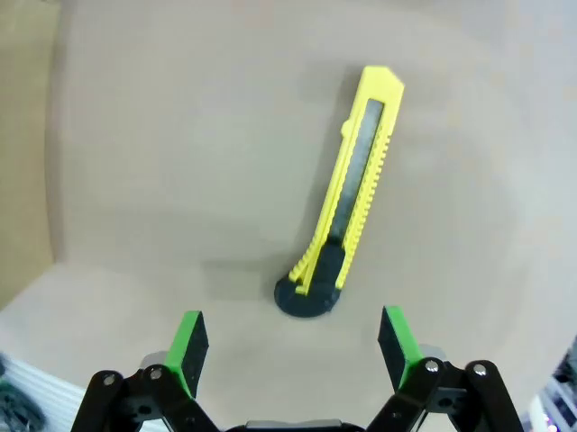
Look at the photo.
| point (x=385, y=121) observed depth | 6 inches. |
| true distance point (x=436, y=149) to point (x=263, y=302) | 5 inches. |
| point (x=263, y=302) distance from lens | 8 inches. |
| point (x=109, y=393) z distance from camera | 3 inches. |
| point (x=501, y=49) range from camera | 6 inches. |
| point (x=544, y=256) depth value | 7 inches. |
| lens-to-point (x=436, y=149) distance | 6 inches. |
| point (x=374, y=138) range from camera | 6 inches. |
